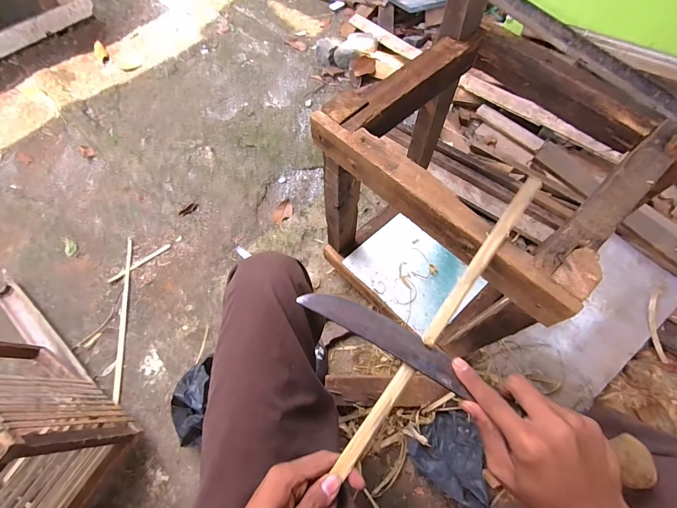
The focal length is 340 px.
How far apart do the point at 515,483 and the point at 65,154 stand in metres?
1.620

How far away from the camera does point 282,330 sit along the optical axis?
429 mm

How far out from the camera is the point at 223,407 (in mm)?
400

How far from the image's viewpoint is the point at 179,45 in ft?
5.331

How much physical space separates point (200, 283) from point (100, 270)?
0.314 meters

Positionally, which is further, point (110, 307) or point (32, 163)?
point (32, 163)

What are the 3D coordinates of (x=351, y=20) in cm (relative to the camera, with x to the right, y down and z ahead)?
(5.5, -100.9, 146.3)

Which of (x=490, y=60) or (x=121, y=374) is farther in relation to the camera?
(x=121, y=374)

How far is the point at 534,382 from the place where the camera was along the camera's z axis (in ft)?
2.682

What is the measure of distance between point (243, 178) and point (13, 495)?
3.037 feet

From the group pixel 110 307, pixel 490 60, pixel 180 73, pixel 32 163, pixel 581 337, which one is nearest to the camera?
pixel 490 60

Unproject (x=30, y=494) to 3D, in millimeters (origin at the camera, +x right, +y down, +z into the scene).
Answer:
(-560, 437, 616)

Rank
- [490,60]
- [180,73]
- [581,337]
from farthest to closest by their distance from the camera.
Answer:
1. [180,73]
2. [581,337]
3. [490,60]

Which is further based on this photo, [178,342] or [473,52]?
[178,342]

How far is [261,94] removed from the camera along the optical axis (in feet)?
4.462

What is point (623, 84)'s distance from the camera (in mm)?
965

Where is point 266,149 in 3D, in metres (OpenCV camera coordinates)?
(-0.261, -0.379, 1.231)

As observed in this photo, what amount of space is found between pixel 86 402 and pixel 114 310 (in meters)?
0.281

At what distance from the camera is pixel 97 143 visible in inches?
50.51

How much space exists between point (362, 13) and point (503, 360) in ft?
4.918

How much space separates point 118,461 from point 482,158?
1.241 metres

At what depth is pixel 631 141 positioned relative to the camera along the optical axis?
1.580ft

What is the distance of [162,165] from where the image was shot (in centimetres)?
120.7
